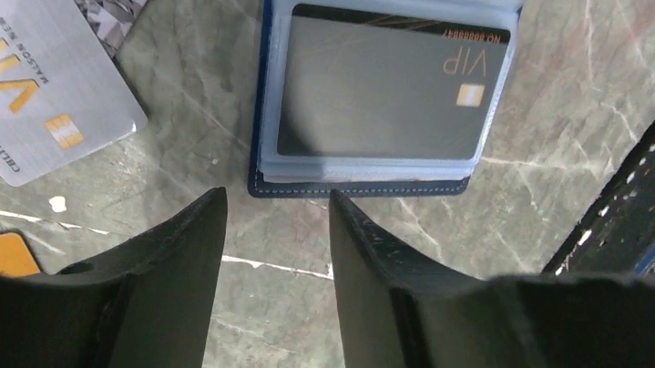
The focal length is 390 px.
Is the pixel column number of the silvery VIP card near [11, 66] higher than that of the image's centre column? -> no
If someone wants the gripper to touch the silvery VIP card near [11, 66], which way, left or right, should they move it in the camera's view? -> left
